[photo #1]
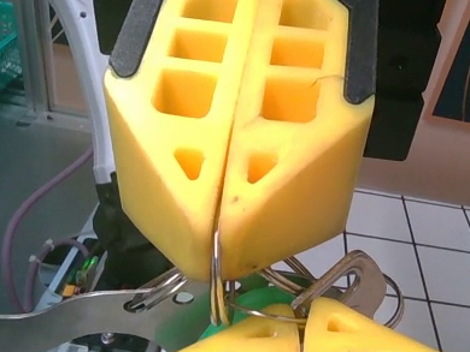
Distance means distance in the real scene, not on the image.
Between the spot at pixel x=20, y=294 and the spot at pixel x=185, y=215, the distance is 51.1 centimetres.
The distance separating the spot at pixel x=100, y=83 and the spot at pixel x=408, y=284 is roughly 42.9 centimetres.
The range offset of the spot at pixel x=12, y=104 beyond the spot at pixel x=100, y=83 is 35.8 centimetres.
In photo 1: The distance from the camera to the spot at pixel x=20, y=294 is 52.6 centimetres.
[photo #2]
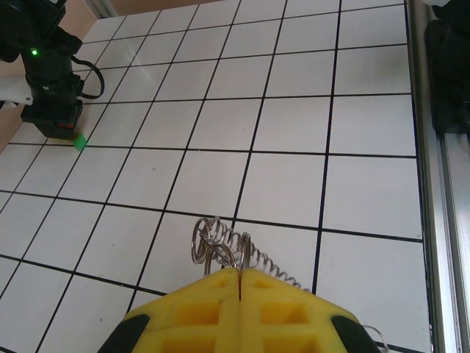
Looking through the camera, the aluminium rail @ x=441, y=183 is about 30.8 centimetres away.
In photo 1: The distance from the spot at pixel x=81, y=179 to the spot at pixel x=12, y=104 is 22.5 centimetres.
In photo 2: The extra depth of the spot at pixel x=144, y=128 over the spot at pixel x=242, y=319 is 41.9 centimetres.
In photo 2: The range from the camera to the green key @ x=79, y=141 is 49.7 centimetres.
